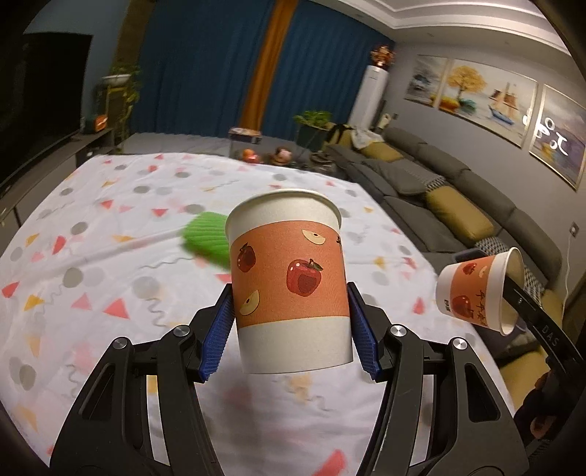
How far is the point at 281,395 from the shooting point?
15.5 cm

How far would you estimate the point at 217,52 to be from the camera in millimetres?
2101

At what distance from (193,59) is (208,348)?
332.1 centimetres

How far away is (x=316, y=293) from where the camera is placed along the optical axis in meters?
0.087

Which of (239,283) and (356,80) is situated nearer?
(239,283)

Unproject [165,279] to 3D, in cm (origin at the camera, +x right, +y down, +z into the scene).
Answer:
(-13.8, 5.1, 21.6)

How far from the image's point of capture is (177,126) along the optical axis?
2585 mm

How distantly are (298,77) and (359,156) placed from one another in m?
1.539

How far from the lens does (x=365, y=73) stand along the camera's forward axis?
2.597 m

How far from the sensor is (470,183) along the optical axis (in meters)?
1.499

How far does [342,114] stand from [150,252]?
3.582 metres

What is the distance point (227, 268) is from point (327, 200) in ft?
0.603

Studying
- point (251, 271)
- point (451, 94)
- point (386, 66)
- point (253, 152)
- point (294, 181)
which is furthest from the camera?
point (386, 66)

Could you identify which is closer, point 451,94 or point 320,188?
point 320,188

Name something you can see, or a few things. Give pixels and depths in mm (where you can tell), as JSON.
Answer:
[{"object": "upright apple-print paper cup", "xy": [289, 278], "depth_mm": 88}, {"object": "patterned tablecloth", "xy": [110, 227], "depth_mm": 242}, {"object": "green foam net", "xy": [207, 238]}]

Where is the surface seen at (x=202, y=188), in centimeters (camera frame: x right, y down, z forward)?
(-16.6, -8.6, 39.4)

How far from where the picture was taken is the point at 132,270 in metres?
0.208

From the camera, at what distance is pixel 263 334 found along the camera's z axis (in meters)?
0.083
